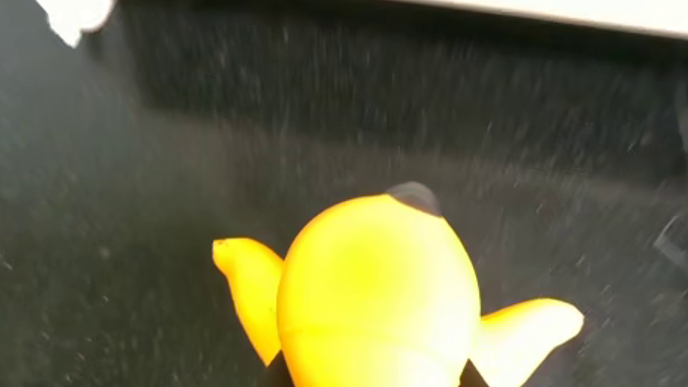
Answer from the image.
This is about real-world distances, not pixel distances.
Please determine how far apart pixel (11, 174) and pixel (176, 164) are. I'd say 10.2 cm.
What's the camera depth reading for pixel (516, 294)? Depth: 24.0 cm.
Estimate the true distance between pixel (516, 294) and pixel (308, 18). That's roughly 21.2 cm.
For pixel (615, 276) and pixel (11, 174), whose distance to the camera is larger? The more distant is pixel (11, 174).
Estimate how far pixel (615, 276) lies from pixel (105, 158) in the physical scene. Straight line: 28.7 cm.
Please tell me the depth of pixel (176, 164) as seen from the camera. About 28.4 cm from the camera.
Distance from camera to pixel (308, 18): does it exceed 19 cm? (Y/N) Y
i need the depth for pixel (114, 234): Around 26.9 cm.
